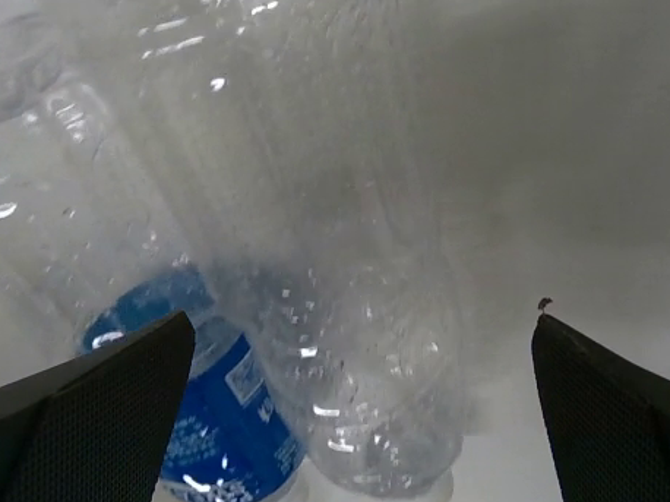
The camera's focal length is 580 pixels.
Point column 637, row 88 and point column 350, row 362 differ in depth, and the closer of them is point column 637, row 88.
Of the pair point column 206, row 499 and point column 321, row 76, the one farther out is point column 206, row 499.
The distance from the camera to point column 135, row 253 is 21.9 centimetres.
By my estimate, point column 303, row 275 is 20.4 centimetres from the camera.
The distance from the camera to point column 515, row 272 comes out to 18.0 centimetres.
The distance of point column 350, row 362 from point column 303, row 275 is about 4.6 centimetres.
In the real scene, point column 135, row 253 and point column 637, row 88 are separated by 17.5 centimetres, point to point.
